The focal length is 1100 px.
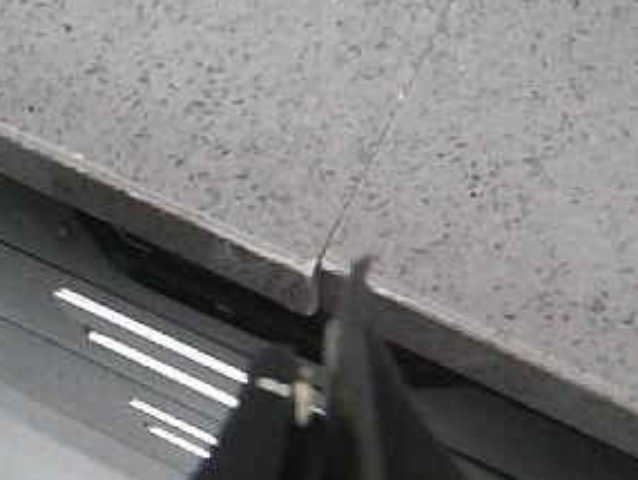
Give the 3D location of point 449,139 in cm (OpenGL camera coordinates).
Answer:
(3.8, 2.9, -31.6)

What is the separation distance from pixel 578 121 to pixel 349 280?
3.26 inches

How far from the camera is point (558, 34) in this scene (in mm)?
329

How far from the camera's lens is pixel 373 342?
0.116 metres

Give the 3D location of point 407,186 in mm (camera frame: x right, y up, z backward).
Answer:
(25, 15, -311)

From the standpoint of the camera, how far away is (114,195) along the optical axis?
1.039 ft

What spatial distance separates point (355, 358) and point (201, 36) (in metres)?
0.236

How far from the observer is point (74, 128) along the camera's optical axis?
0.318 m

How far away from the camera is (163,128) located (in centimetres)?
31.8

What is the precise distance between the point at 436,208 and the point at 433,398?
0.409 feet

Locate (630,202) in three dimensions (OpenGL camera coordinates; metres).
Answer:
(0.087, 0.011, -0.309)

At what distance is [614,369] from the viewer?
0.958 ft

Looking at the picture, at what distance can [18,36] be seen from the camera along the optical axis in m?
0.329

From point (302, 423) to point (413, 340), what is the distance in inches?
8.89

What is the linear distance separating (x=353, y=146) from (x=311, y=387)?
0.704ft

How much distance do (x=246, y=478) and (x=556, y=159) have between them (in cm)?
24.1

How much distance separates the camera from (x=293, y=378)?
10.7 centimetres

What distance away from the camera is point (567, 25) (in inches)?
13.02
